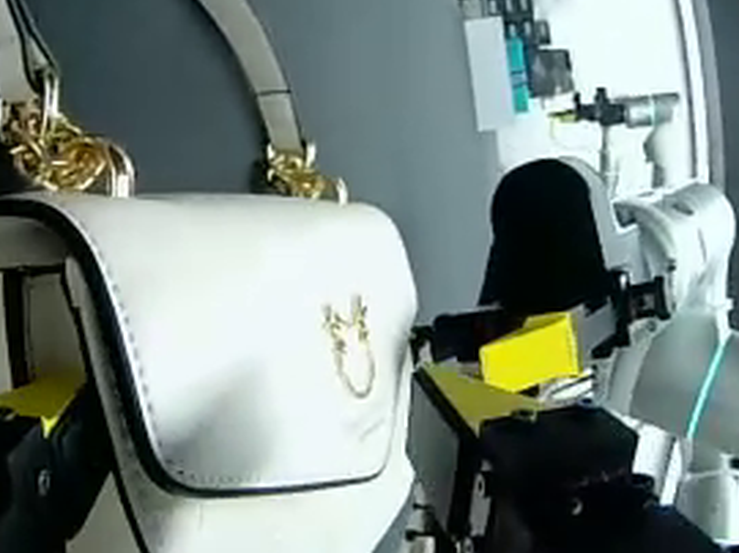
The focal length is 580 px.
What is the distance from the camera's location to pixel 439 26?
901 mm

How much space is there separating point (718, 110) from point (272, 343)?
6168 mm

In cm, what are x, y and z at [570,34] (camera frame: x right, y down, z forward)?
(209.3, -227.7, 517.6)

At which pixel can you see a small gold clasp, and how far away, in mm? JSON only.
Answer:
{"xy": [348, 343], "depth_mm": 180}

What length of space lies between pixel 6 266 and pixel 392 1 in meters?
0.562

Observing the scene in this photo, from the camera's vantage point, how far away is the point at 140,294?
9.4 cm

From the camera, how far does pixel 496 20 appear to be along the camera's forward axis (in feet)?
5.236

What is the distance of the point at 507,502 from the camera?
7.4 cm

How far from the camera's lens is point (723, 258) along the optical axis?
16.81 inches

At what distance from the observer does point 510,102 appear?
1.673m

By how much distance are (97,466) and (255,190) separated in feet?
0.591

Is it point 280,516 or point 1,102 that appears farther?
point 280,516

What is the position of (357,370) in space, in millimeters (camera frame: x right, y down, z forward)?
(-3, 30, 181)

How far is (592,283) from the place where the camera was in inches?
11.92

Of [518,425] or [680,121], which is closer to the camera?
[518,425]

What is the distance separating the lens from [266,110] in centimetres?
25.3

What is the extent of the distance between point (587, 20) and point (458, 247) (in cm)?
526.3

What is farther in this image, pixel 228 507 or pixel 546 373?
pixel 546 373
